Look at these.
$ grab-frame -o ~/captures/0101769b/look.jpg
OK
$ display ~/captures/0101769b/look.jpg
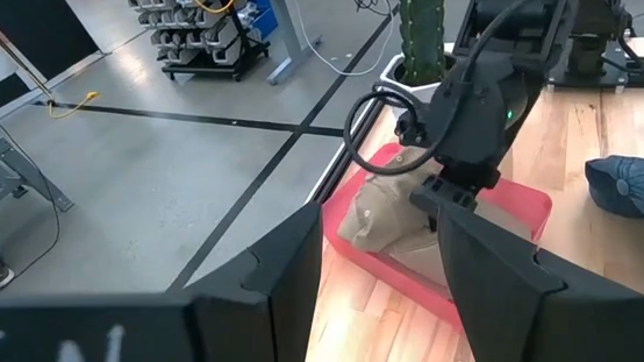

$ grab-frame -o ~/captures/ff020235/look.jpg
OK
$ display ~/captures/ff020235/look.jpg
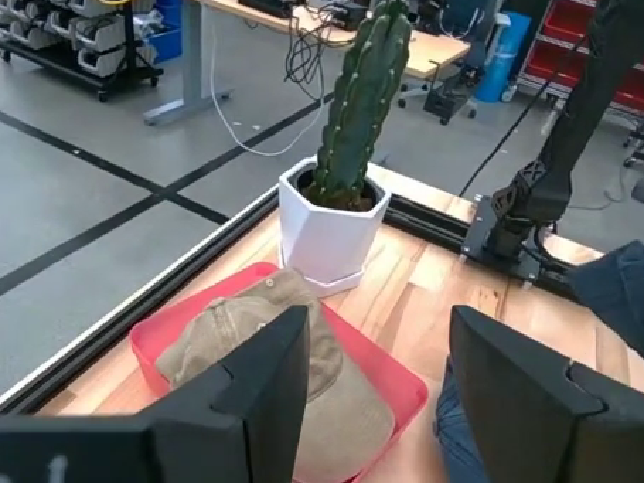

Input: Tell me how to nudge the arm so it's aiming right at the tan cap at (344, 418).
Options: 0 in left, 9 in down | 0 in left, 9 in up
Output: 0 in left, 9 in down
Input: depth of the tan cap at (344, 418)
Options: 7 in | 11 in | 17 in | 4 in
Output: 17 in
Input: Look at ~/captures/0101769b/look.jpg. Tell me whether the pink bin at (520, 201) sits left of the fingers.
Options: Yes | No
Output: No
